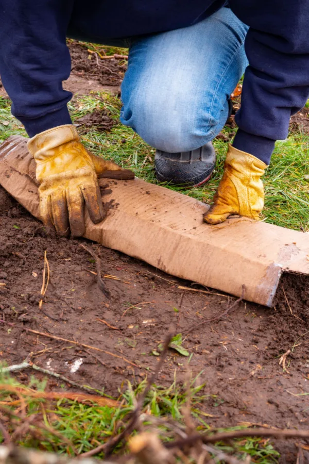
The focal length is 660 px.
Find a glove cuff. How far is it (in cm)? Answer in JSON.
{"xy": [51, 141], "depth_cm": 128.9}
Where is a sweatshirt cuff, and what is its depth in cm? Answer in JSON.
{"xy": [46, 121], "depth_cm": 128.9}
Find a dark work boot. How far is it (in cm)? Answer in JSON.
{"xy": [187, 164], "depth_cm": 153.6}
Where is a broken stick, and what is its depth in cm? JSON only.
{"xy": [98, 271], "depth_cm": 121.0}
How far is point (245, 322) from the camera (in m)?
1.178
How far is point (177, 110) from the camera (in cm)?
135.9
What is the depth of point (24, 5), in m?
1.178
